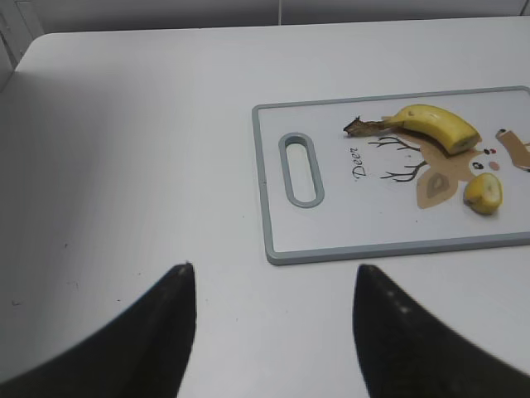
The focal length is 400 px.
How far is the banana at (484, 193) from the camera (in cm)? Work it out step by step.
True size ≈ 3.8 cm
Edges: (471, 207), (498, 180)
Size in the image = √((498 − 471)² + (207 − 180)²) = 38 px
Depth = focal length × true size ÷ size in the image = 400 × 3.8 ÷ 38 = 40.0 cm
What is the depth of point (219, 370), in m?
0.319
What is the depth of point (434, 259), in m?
0.379
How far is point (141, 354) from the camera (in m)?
0.075
